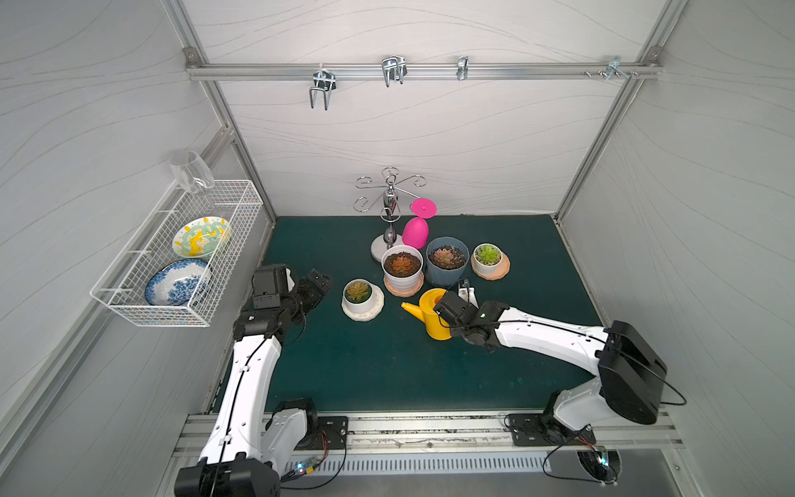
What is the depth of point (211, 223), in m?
0.716
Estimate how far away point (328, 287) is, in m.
0.705
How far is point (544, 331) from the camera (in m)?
0.524
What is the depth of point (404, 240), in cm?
100.0
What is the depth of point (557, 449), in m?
0.644
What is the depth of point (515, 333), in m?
0.554
